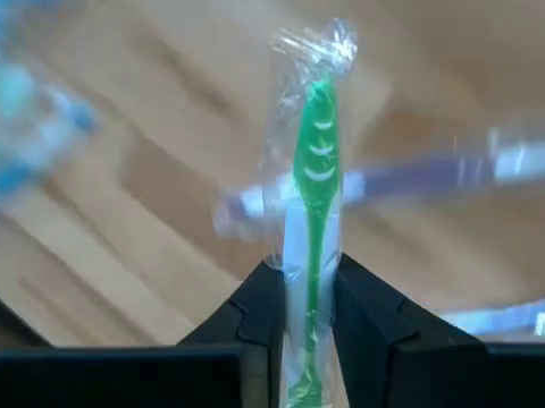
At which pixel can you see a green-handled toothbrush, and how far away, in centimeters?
[315, 136], 8.5 centimeters

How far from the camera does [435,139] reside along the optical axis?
0.14 meters

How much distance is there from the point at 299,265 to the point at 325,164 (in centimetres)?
2.5

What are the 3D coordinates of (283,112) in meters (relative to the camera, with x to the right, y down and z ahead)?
(0.005, -0.040, 0.162)

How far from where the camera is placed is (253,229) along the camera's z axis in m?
0.19

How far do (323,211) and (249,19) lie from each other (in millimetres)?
106

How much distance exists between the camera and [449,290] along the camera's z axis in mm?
158

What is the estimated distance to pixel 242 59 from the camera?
161mm

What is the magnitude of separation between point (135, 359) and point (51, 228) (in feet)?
0.84

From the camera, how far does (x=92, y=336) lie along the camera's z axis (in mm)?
279

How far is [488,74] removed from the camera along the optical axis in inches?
5.04

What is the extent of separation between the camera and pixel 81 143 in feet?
0.70

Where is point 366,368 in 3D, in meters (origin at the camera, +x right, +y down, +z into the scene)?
(0.018, 0.031, 0.070)

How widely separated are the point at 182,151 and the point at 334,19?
0.313 ft

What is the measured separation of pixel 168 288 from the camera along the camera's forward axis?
0.747 ft

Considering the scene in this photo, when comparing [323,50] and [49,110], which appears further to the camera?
[49,110]

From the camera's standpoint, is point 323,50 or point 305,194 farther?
point 323,50

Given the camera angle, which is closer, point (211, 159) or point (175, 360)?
point (175, 360)
